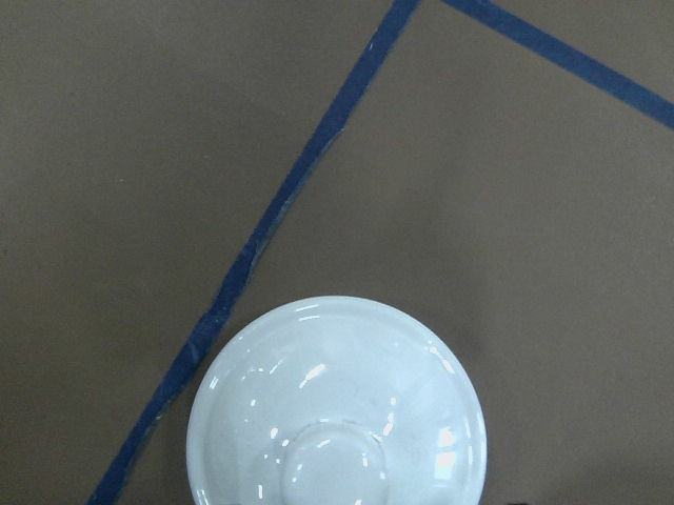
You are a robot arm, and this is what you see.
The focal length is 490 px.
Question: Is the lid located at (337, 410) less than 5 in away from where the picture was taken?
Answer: no

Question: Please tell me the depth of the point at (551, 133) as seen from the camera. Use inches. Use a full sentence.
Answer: Looking through the camera, the point at (551, 133) is about 7.8 in away.

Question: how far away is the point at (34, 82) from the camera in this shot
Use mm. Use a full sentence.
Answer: From the lens, the point at (34, 82) is about 202 mm away.

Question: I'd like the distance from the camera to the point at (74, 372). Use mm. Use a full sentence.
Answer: In camera coordinates, the point at (74, 372) has a depth of 191 mm.

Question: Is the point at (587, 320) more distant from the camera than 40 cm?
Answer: no

